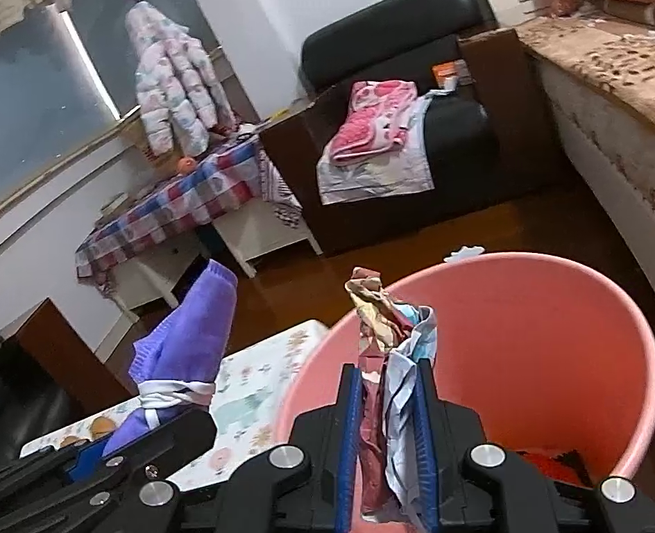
The surface at x=291, y=520 — depth? Reply in plain English.
=> In camera coordinates, the surface at x=291, y=520 has a depth of 0.07 meters.
What's the z-distance of the surface at x=295, y=129 from the camera? Reply in plain English.
=> The surface at x=295, y=129 sits 1.37 meters from the camera.
Is the gap between the camera and the surface at x=25, y=333 smaller than 0.74 meters? Yes or no?
=> no
